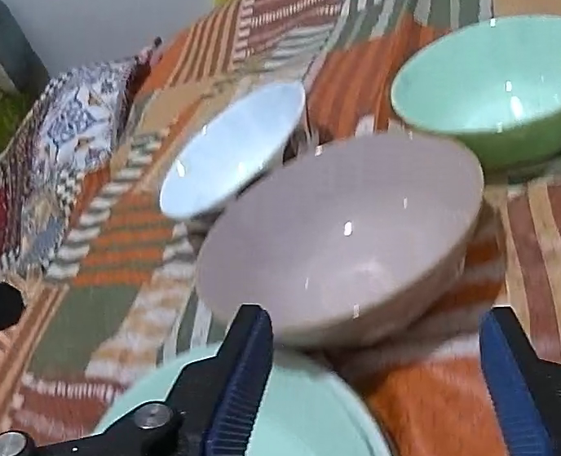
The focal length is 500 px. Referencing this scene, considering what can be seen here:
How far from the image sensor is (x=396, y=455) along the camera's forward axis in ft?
0.627

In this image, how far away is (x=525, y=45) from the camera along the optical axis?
1.045 ft

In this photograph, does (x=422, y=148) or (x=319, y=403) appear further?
(x=422, y=148)

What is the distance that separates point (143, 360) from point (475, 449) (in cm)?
23.1

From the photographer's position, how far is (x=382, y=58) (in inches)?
17.96

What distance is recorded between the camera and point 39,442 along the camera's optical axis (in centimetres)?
33.8

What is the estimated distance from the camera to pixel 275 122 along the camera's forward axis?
1.395 feet

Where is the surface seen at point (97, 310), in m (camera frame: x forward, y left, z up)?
(0.423, 0.164, -0.073)

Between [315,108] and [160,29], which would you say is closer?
[315,108]

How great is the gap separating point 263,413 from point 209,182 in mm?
241

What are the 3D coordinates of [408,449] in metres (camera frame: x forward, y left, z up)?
(0.195, -0.051, -0.095)

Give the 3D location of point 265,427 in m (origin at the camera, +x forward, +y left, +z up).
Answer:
(0.234, 0.010, -0.097)

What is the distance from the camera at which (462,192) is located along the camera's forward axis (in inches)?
9.17

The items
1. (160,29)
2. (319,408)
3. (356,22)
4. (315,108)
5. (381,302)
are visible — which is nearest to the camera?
(381,302)

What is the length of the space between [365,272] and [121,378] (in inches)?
7.39

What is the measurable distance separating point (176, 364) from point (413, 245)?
0.487 ft

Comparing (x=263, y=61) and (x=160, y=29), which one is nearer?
(x=263, y=61)

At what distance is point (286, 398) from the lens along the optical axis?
23.0 centimetres

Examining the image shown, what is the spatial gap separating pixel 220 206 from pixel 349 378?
156 mm

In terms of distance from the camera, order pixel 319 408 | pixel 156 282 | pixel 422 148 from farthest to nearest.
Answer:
pixel 156 282
pixel 422 148
pixel 319 408

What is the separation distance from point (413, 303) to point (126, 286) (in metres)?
0.293

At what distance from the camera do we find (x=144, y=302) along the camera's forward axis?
393 millimetres

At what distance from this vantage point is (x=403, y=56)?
1.402ft
